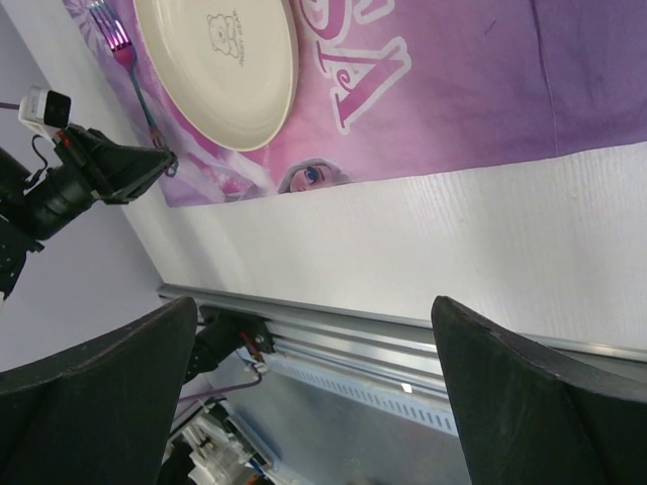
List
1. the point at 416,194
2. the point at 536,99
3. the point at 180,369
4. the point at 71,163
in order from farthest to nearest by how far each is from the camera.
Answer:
1. the point at 71,163
2. the point at 416,194
3. the point at 536,99
4. the point at 180,369

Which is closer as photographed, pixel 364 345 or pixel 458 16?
pixel 458 16

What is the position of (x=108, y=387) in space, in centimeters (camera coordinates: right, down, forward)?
(-4.7, 3.1, 8.6)

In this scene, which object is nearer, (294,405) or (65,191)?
(65,191)

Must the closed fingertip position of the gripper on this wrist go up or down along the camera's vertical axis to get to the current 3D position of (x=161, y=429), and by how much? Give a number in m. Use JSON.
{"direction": "down", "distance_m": 0.034}

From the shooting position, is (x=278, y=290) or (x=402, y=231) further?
(x=278, y=290)

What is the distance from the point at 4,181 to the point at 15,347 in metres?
0.434

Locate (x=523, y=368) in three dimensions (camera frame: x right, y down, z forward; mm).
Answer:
(42, 26, 83)

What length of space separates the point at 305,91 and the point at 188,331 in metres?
0.250

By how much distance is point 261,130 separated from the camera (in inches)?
14.67

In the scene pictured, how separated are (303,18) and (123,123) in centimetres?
40.5

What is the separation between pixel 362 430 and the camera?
0.581 metres

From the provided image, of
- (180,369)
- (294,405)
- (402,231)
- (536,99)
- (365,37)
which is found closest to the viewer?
(180,369)

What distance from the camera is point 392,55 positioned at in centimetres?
26.6

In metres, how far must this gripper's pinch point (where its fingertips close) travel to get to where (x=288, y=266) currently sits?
0.341

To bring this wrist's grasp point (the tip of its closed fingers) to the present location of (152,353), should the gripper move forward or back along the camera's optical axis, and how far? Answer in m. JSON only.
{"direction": "back", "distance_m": 0.041}

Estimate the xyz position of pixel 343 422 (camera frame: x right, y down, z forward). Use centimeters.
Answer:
(3.0, 27.4, 61.1)

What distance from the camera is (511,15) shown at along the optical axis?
212 mm

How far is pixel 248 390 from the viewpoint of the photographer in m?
0.834

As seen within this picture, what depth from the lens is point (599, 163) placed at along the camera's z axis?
0.223 meters

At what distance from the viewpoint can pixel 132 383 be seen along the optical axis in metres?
0.097

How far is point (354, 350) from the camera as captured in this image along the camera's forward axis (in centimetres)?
48.8

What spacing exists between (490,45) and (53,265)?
83.8 cm

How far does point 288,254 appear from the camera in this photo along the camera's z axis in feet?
1.553

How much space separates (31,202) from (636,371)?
615 millimetres

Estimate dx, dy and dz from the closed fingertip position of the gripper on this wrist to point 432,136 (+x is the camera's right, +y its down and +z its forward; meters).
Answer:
(0.080, -0.097, 0.127)

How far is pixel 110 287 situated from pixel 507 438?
35.32 inches
